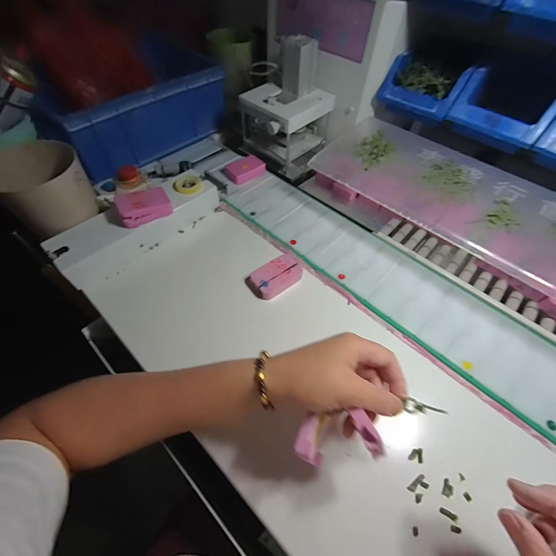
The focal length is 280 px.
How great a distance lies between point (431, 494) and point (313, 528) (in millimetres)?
121

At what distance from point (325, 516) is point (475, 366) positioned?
24.3 centimetres

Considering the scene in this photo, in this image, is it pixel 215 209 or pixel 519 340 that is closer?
pixel 519 340

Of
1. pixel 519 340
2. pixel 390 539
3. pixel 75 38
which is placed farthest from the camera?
pixel 75 38

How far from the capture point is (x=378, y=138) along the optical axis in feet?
1.515

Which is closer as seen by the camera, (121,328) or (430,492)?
(430,492)

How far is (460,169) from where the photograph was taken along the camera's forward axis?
1.338 ft

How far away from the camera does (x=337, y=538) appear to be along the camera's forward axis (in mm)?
267

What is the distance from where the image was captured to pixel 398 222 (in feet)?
1.641

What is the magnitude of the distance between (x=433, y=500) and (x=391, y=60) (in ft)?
2.010

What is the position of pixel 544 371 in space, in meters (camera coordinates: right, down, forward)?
(0.321, 0.112, 0.343)

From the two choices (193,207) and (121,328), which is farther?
(193,207)

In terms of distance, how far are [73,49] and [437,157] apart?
65.6 cm

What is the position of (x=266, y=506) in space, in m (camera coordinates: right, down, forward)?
(-0.011, 0.220, 0.274)

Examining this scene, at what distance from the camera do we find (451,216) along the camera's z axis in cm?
37.5

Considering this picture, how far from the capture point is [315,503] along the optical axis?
0.278 m

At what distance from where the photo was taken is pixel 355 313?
15.80 inches

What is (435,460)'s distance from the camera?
298 mm

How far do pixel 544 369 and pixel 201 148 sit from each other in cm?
70.5

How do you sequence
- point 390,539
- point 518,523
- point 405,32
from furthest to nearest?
point 405,32, point 390,539, point 518,523

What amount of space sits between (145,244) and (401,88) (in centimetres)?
49.5

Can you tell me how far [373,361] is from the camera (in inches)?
10.10

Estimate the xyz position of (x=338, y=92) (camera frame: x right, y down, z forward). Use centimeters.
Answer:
(11.3, -34.3, 52.6)
